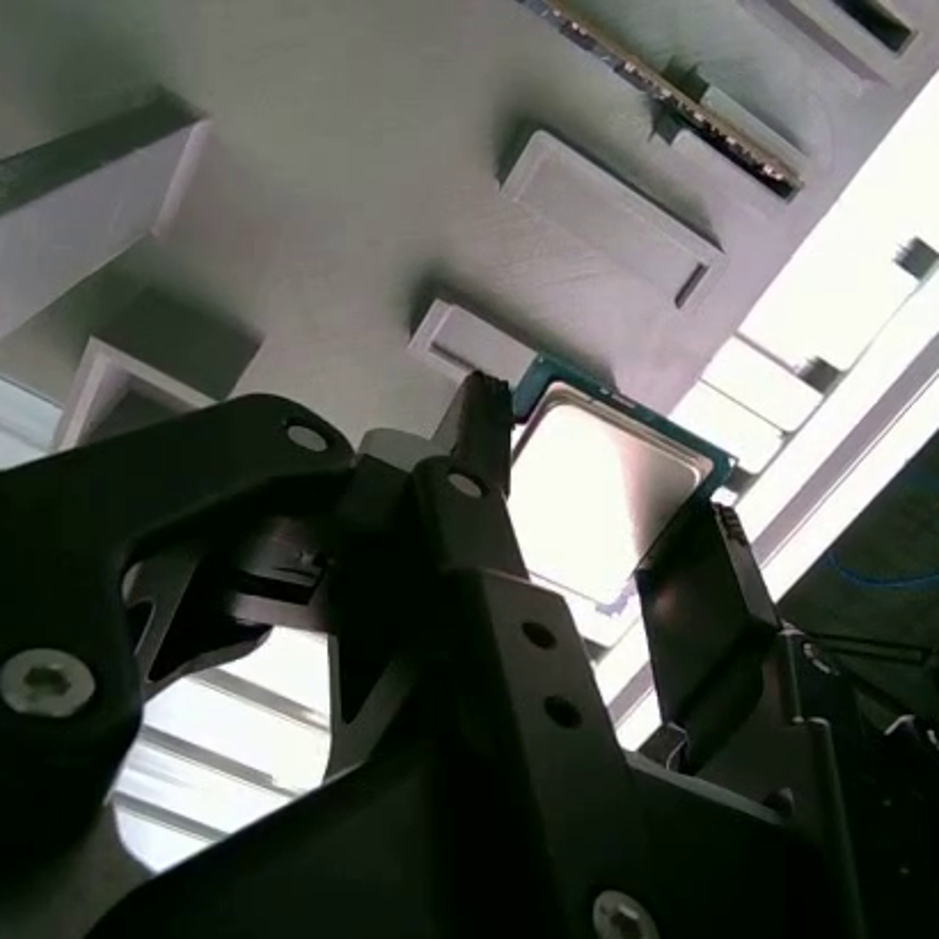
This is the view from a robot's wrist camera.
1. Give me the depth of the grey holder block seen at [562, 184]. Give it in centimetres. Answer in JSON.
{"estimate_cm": 21.5}
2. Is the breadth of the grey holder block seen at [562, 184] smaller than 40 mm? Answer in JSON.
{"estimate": true}
